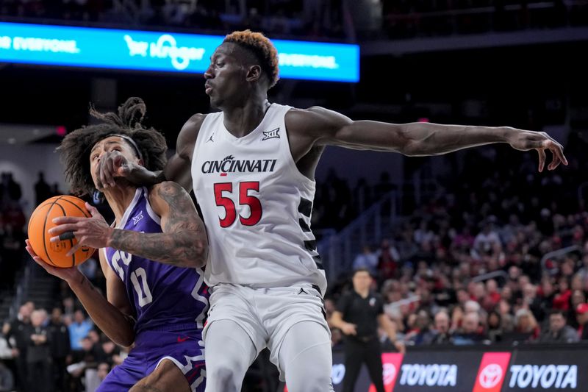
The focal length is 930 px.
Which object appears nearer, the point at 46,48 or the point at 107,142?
the point at 107,142

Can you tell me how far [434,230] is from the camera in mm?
21391

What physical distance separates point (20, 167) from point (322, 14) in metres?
12.1

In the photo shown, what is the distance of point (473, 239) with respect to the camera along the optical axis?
20.0 meters

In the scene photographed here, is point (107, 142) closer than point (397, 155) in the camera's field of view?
Yes

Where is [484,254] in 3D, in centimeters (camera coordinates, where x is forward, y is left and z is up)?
(1839, -379, -115)

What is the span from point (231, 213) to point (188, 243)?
0.28 meters

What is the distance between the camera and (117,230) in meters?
4.33

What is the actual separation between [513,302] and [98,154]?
34.8 feet

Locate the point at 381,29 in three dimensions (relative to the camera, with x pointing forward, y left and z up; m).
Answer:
(24.02, -2.26, 4.33)

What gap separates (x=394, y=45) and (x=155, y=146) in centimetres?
1897

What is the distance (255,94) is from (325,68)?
1754 centimetres

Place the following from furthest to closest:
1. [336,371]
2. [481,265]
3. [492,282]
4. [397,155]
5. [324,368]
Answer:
[397,155]
[481,265]
[492,282]
[336,371]
[324,368]

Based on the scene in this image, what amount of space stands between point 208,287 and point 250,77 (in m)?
1.12

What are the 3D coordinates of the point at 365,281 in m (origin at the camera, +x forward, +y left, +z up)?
(11.27, -0.87, -1.04)

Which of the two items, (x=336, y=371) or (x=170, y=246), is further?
(x=336, y=371)

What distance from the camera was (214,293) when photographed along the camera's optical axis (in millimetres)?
4590

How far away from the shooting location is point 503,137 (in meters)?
4.20

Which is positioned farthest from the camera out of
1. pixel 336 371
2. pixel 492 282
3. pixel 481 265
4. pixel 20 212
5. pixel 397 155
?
pixel 397 155

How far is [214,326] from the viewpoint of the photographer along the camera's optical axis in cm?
434

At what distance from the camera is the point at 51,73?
20.5m

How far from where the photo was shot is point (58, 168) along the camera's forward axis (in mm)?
29531

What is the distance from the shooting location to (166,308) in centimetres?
482
